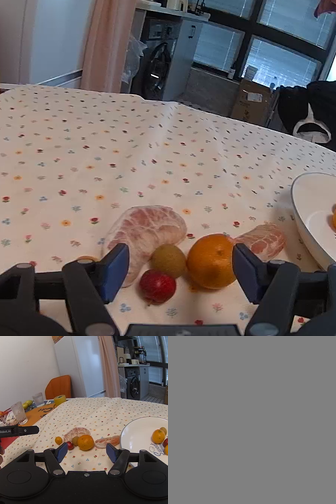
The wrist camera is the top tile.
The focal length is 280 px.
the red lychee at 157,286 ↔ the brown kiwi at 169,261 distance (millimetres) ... 25
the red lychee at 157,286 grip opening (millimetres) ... 25
